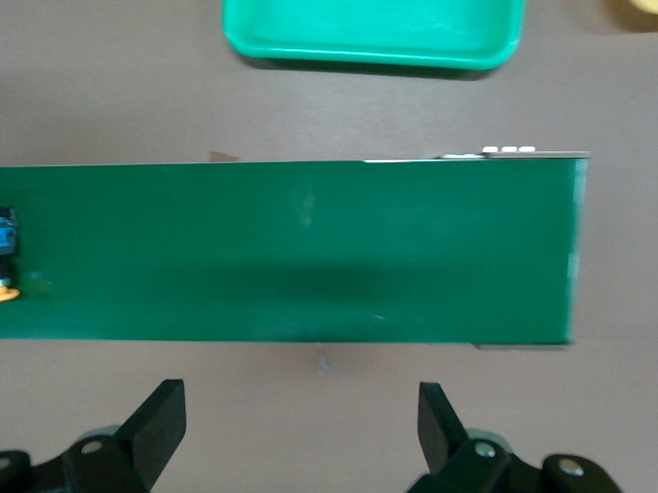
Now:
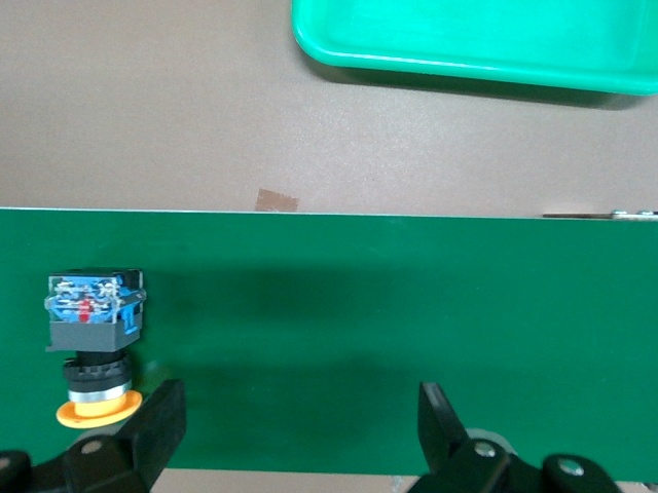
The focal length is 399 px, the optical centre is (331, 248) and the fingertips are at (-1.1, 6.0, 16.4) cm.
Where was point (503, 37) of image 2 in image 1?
[383, 29]
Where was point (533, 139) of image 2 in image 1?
[408, 105]
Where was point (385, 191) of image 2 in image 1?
[302, 149]
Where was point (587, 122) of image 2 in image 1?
[448, 91]
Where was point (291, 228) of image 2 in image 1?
[210, 173]
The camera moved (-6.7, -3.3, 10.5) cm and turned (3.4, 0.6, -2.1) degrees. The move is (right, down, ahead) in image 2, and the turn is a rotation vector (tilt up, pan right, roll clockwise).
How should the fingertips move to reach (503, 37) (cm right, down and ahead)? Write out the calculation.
Same point in image 1: (383, 29)
Lens distortion: small
Corrected for the turn = (383, 29) rotated by (-3.4, -0.6, 2.1) degrees = (385, 61)
Shift in x = 385 - 503 = -118 px
Pixels from centre = 385 - 331 = 54 px
Depth = (focal length * move right - pixels from centre * move ahead) / shift = (399 * (-6.7) - 54 * 10.5) / (-118) = (-2673.3 - 567) / (-118) = -3240.3 / (-118) = 27.5 cm
Right of the camera ≈ 12.0 cm
Down from the camera ≈ -14.7 cm
From the fingertips = (right, down, depth) - fingertips = (12.0, -14.7, 27.5) - (-1.1, 6.0, 16.4) = (13.1, -20.7, 11.1) cm
Between the fingers? no
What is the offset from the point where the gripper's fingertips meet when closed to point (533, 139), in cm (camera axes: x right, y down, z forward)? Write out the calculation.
Same point in image 1: (408, 105)
Lens distortion: small
Corrected for the turn = (408, 105) rotated by (-3.4, -0.6, 2.1) degrees = (407, 134)
Shift in x = 407 - 533 = -126 px
Pixels from centre = 407 - 331 = 76 px
Depth = (focal length * move right - pixels from centre * move ahead) / shift = (399 * (-6.7) - 76 * 10.5) / (-126) = (-2673.3 - 798) / (-126) = -3471.3 / (-126) = 27.6 cm
Right of the camera = (x - centre x) * depth / focal length = (533 - 331) * 27.6 / 399 = 14.0 cm
Down from the camera = (y - centre y) * depth / focal length = (139 - 248) * 27.6 / 399 = -7.5 cm
From the fingertips = (right, down, depth) - fingertips = (14.0, -7.5, 27.6) - (-1.1, 6.0, 16.4) = (15.1, -13.5, 11.2) cm
Between the fingers? no
